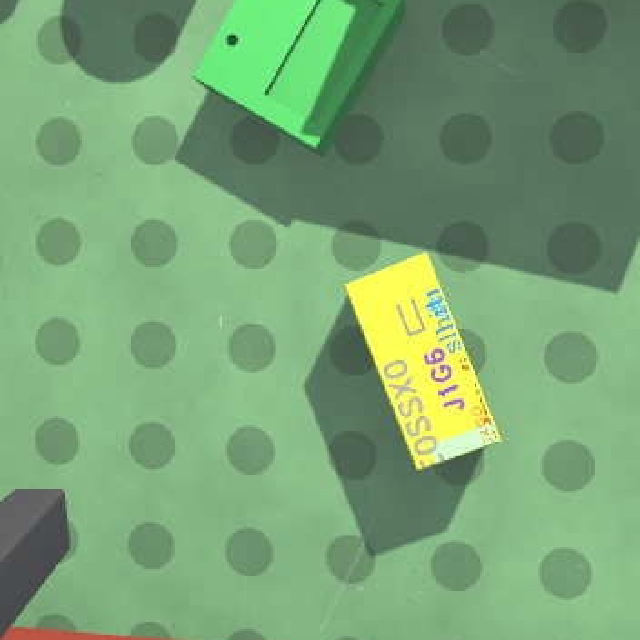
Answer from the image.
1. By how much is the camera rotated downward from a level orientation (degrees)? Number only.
79
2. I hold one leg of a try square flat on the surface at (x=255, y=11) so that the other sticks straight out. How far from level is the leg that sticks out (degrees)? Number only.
90
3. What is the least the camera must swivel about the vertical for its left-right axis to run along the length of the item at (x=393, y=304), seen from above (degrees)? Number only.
68
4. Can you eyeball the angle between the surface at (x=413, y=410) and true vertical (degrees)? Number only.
90
